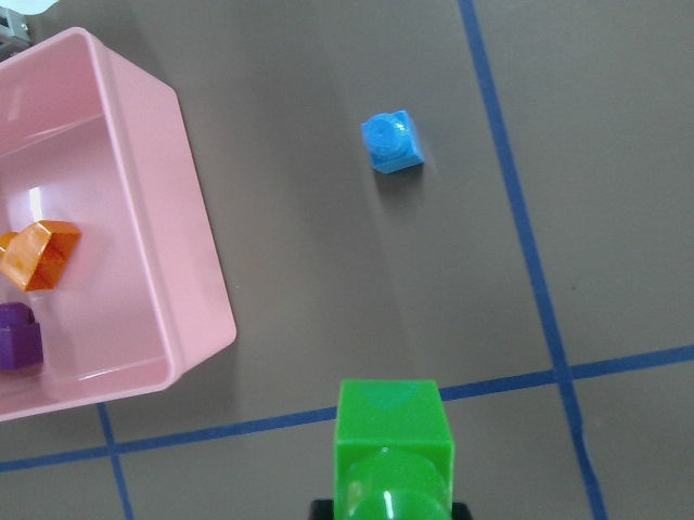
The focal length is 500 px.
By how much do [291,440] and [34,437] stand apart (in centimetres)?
26.7

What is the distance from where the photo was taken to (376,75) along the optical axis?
375 millimetres

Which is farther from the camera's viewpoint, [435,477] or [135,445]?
[135,445]

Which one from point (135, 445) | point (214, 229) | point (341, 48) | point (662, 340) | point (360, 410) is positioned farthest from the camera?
point (135, 445)

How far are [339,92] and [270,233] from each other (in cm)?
12.2

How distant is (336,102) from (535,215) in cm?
16.9

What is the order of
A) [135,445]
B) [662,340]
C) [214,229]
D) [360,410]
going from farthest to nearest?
[135,445] → [214,229] → [662,340] → [360,410]

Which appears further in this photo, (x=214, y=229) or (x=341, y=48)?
(x=214, y=229)

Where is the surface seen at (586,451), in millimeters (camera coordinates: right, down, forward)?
(163, 133, 344)

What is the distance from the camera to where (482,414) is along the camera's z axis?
36.3 centimetres

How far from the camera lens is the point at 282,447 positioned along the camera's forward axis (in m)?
0.407

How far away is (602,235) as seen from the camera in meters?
0.337

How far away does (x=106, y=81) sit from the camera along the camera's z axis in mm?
325

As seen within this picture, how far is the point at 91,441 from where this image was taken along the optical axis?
460 millimetres

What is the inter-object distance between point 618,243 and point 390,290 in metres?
0.158

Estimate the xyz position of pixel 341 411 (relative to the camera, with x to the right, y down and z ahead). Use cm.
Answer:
(-0.2, 4.1, 13.6)

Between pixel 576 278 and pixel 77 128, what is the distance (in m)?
0.433

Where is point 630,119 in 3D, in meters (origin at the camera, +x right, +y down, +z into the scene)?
(0.186, -0.091, 0.329)

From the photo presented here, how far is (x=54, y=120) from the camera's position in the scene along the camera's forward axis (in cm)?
43.5

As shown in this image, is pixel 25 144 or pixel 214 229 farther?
pixel 25 144

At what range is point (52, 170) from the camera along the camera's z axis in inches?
18.09

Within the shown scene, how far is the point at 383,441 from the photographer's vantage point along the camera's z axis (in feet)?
0.404

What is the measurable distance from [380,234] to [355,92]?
10.9 centimetres
